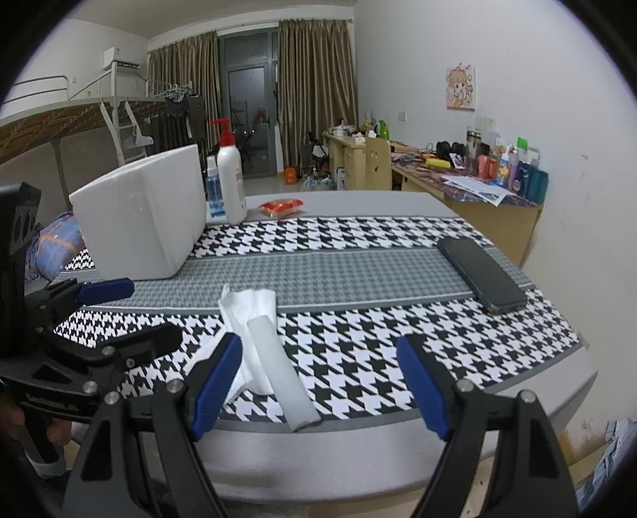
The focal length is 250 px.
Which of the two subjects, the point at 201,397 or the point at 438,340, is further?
the point at 438,340

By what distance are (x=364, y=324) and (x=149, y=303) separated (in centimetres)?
26.0

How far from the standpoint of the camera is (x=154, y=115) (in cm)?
256.7

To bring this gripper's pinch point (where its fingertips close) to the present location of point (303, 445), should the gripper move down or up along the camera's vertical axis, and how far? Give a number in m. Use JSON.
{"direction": "down", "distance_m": 0.082}

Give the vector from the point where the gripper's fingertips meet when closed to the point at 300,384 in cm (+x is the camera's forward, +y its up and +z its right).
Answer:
(4.2, -4.9, -1.5)

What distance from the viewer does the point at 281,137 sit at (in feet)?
10.81

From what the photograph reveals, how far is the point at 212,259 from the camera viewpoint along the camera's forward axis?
334 millimetres

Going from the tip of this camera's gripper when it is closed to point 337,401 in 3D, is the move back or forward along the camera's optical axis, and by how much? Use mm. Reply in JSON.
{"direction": "forward", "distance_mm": 36}

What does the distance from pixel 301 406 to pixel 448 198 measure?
678mm

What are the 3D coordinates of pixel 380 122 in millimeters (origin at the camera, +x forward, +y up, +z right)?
(2237, 1611, 659)

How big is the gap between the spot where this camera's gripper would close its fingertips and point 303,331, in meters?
0.10

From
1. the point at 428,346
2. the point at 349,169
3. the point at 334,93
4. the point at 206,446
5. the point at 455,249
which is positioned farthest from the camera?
the point at 334,93

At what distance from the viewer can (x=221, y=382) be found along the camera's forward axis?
0.09 m

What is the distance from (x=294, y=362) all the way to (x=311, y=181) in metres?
2.53

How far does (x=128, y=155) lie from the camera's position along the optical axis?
4.785ft

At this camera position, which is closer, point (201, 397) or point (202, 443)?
point (201, 397)

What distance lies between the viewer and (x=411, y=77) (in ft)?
4.83

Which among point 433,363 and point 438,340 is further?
point 438,340

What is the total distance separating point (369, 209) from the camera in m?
0.48

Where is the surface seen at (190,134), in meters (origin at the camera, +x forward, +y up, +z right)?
(2.686, 1.914, -1.813)

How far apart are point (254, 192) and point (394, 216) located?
9.778 feet

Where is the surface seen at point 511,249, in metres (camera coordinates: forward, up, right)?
(0.785, 0.090, 0.803)

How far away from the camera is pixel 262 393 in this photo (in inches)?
6.60

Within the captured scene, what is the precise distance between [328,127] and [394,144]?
186.6 centimetres

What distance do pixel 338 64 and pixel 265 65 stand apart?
1.12 m

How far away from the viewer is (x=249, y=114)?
3164mm

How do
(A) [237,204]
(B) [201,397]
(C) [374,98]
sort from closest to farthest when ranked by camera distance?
(B) [201,397] → (A) [237,204] → (C) [374,98]
